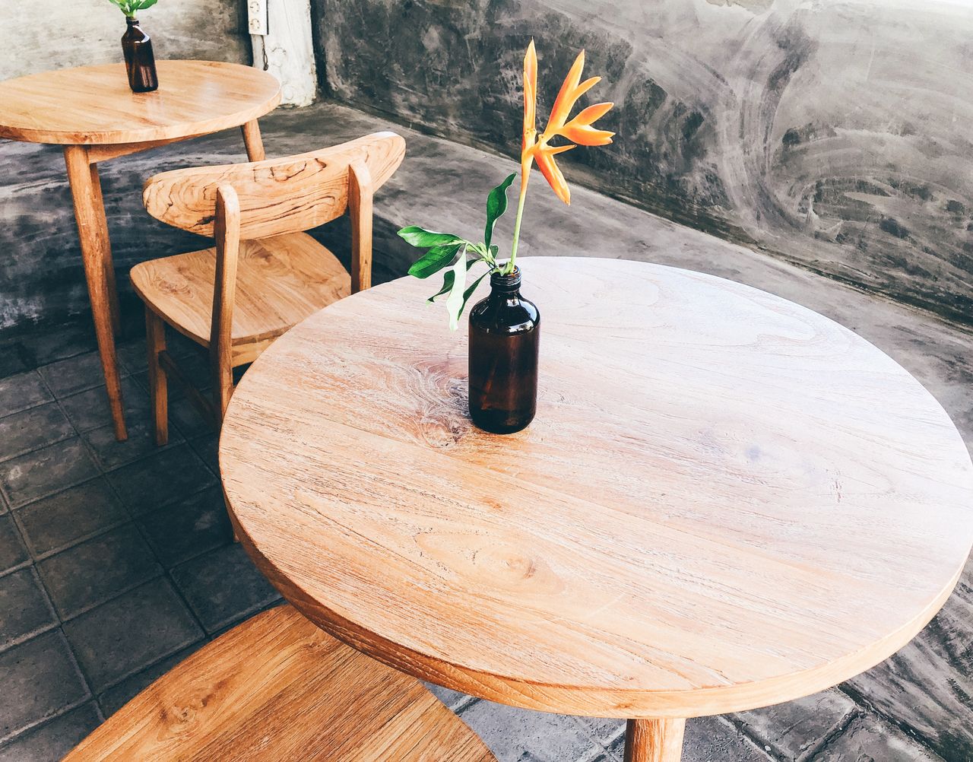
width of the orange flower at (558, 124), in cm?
About 9.2 cm across.

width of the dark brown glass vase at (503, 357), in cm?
About 7.3 cm across.

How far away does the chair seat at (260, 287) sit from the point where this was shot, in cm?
203.3 cm.

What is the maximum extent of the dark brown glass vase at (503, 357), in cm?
Approximately 18.2 cm.

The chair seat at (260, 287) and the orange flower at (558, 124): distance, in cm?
I get 98.0 cm.

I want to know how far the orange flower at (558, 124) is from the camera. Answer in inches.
It's 46.4 in away.

